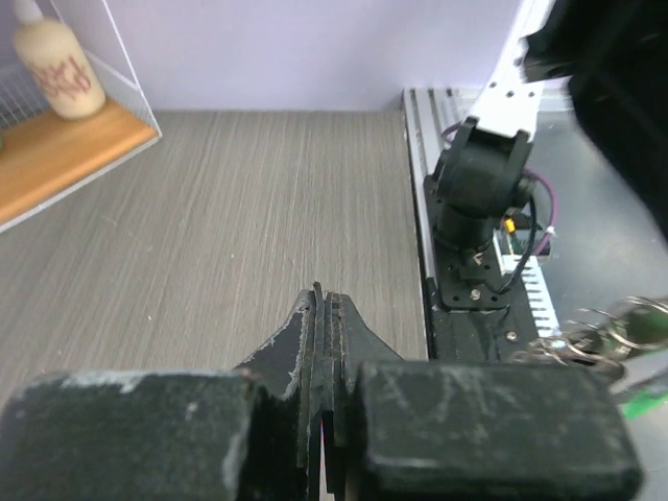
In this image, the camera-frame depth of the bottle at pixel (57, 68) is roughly 56.1 cm.
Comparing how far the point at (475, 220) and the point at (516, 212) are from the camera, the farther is the point at (516, 212).
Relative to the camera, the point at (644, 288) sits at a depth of 44.1 cm.
